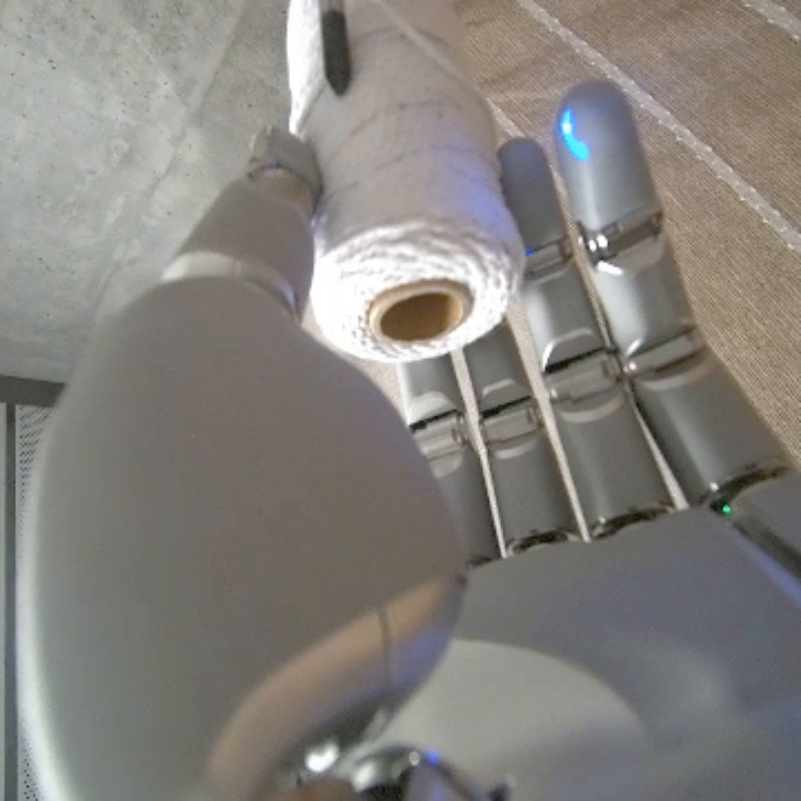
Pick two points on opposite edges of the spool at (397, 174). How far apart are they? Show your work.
Physical span ≈ 4.2 cm
Endpoints: (321, 184), (498, 163)
Span in the image = √((498 − 321)² + (184 − 163)²) = 178 px
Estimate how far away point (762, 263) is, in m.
0.43
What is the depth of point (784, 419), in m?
0.41
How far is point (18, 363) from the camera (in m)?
1.17
